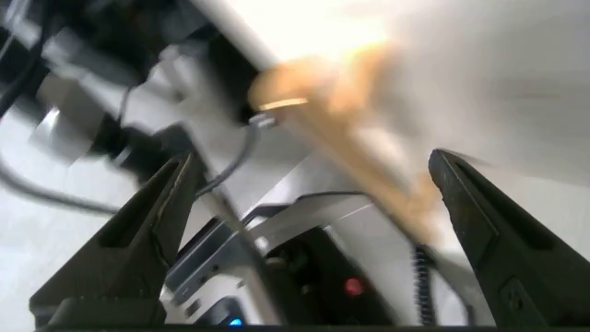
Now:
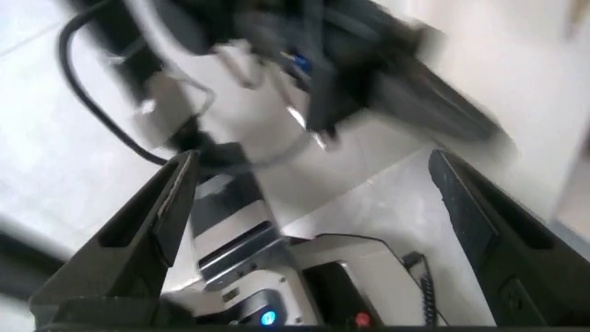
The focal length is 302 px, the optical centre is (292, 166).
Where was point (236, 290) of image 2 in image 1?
[198, 302]
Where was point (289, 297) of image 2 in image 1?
[249, 303]
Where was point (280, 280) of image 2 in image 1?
[238, 285]
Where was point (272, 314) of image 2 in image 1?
[238, 321]
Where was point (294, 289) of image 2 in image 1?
[253, 292]
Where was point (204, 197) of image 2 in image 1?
hidden
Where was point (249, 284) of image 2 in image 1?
[209, 293]
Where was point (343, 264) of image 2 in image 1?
[326, 227]
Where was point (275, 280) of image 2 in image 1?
[233, 286]
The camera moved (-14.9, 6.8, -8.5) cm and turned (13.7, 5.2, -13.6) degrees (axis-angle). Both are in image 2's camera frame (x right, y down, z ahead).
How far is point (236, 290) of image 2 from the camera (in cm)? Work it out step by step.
Match in image 1: (198, 302)
Lens distortion: small
Without the rotation = (198, 302) rotated by (-13.7, -5.2, 13.6) degrees = (105, 372)
Disparity in x = 105 - 236 = -131 px
Pixels from centre = 105 - 292 = -187 px
Depth = (focal length * move right - pixels from centre * move ahead) / disparity = (302 * (-14.9) - (-187) * (-8.5)) / (-131) = (-4499.8 - 1589.5) / (-131) = -6089.3 / (-131) = 46.5 cm
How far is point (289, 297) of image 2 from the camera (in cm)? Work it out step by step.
Match in image 1: (249, 303)
Lens distortion: small
Without the rotation = (249, 303) rotated by (-13.7, -5.2, 13.6) degrees = (165, 386)
Disparity in x = 165 - 289 = -124 px
Pixels from centre = 165 - 292 = -127 px
Depth = (focal length * move right - pixels from centre * move ahead) / disparity = (302 * (-14.9) - (-127) * (-8.5)) / (-124) = (-4499.8 - 1079.5) / (-124) = -5579.3 / (-124) = 45.0 cm
